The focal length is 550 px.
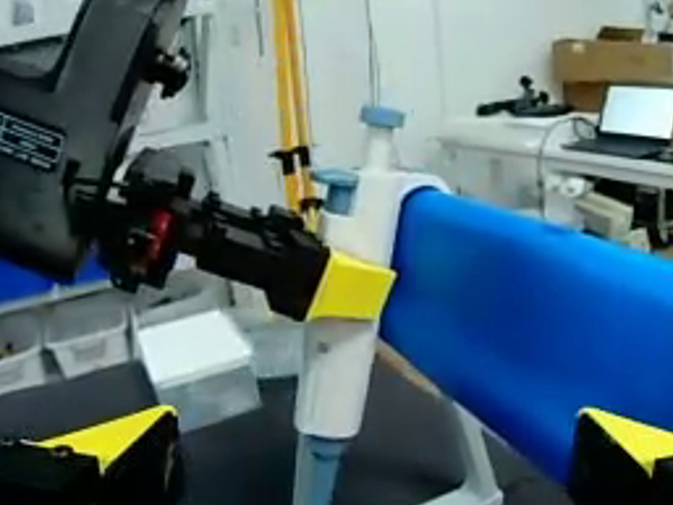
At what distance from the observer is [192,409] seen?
0.520 meters

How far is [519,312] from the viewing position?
0.157 metres

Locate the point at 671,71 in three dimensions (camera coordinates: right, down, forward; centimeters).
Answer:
(234.8, -125.9, 322.5)

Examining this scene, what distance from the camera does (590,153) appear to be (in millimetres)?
1762

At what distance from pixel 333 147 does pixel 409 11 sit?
80.0 centimetres

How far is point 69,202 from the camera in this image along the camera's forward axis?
0.541ft

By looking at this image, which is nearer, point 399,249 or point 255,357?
point 399,249

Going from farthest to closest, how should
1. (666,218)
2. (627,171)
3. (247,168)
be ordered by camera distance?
(666,218), (247,168), (627,171)

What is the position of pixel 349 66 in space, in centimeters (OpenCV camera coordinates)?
(5.3, -85.8, 245.8)

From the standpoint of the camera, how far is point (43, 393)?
0.604m

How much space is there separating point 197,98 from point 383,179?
2092mm

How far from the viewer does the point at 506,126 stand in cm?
218.6

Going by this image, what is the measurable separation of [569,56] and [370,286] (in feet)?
10.270

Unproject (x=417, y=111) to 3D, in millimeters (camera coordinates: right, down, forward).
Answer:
(402, -707, 2683)

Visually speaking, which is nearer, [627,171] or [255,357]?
[255,357]

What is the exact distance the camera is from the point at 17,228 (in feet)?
0.535

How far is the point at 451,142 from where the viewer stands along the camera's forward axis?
2403 millimetres

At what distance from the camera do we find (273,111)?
2.367 m

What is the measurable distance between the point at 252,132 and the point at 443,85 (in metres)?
1.051

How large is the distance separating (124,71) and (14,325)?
2.114m

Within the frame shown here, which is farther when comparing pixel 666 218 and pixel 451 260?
pixel 666 218

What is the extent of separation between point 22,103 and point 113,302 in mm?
2030

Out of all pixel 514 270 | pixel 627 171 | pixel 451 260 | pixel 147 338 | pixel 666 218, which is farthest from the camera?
pixel 666 218
